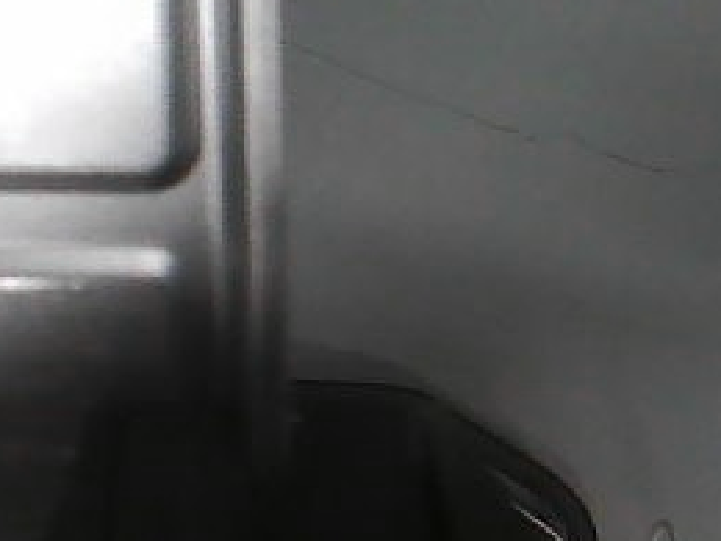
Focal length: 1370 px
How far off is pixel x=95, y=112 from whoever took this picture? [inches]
4.2
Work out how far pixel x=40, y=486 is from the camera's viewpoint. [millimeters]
124
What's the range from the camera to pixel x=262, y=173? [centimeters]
10.8
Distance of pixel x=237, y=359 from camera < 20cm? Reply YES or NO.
YES.
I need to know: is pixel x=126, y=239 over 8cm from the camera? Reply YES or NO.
YES.
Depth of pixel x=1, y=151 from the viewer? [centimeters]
10.9
